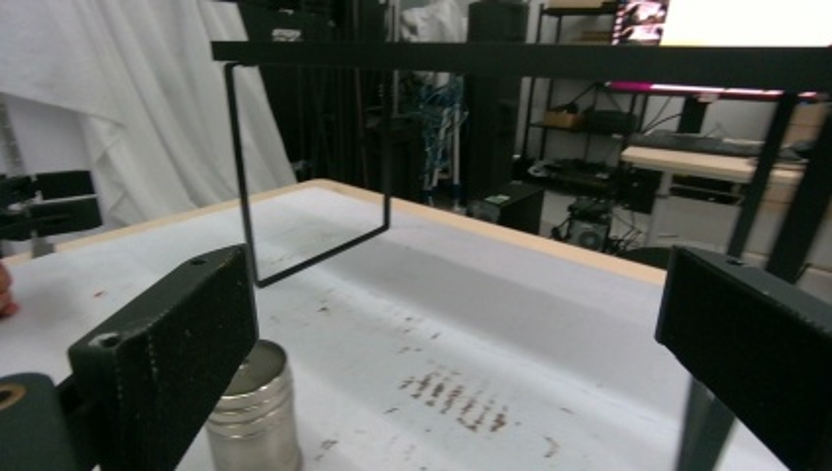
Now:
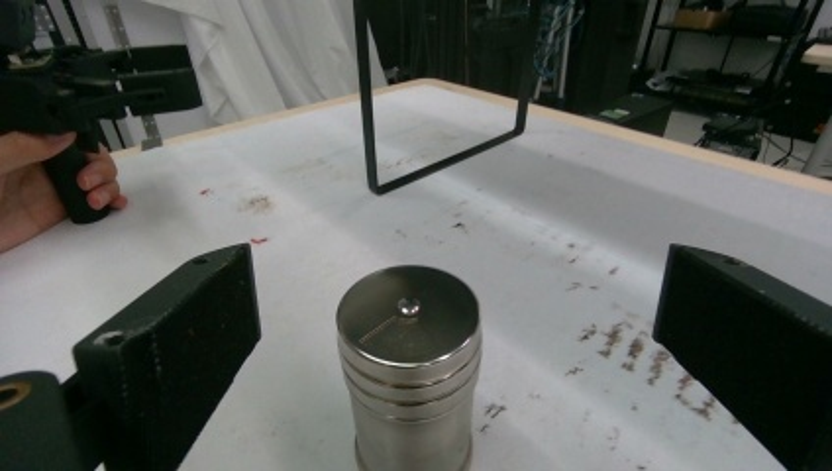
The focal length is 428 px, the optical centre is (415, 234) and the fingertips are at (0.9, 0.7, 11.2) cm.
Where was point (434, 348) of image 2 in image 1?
[257, 382]
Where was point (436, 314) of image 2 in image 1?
[259, 362]
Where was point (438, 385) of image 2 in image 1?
[261, 407]
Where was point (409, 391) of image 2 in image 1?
[241, 413]
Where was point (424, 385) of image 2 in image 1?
[252, 408]
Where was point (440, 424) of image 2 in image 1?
[265, 438]
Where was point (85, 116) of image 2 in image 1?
out of view
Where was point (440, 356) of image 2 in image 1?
[261, 386]
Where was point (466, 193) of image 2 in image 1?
[334, 282]
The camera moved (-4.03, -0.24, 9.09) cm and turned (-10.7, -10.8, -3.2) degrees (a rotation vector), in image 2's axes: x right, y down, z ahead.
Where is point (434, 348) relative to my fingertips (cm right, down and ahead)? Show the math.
Same point in image 1: (257, 382)
Lens distortion: small
Corrected for the turn = (257, 382) rotated by (10.7, 10.8, 3.2) degrees = (343, 286)
Disparity in x = 343 - 434 = -91 px
Pixels from centre = 343 - 415 = -72 px
Depth = (focal length · move right - pixels from centre · move ahead) / disparity = (428 · (-4.03) - (-72) · 9.09) / (-91) = (-1724.84 - (-654.48)) / (-91) = -1070.36 / (-91) = 11.8 cm
Right of the camera = (x - centre x) · depth / focal length = (434 - 415) · 11.8 / 428 = 0.5 cm
Down from the camera = (y - centre y) · depth / focal length = (348 - 234) · 11.8 / 428 = 3.1 cm
Offset = (right, down, depth) - fingertips = (0.5, 3.1, 11.8) - (0.9, 0.7, 11.2) = (-0.4, 2.4, 0.6) cm
Between the fingers? no
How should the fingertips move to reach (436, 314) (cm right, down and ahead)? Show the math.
Same point in image 1: (259, 362)
Lens distortion: small
Corrected for the turn = (259, 362) rotated by (10.7, 10.8, 3.2) degrees = (345, 269)
Disparity in x = 345 - 436 = -91 px
Pixels from centre = 345 - 415 = -70 px
Depth = (focal length · move right - pixels from centre · move ahead) / disparity = (428 · (-4.03) - (-70) · 9.09) / (-91) = (-1724.84 - (-636.3)) / (-91) = -1088.54 / (-91) = 12.0 cm
Right of the camera = (x - centre x) · depth / focal length = (436 - 415) · 12.0 / 428 = 0.6 cm
Down from the camera = (y - centre y) · depth / focal length = (314 - 234) · 12.0 / 428 = 2.2 cm
Offset = (right, down, depth) - fingertips = (0.6, 2.2, 12.0) - (0.9, 0.7, 11.2) = (-0.3, 1.5, 0.8) cm
Between the fingers? maybe
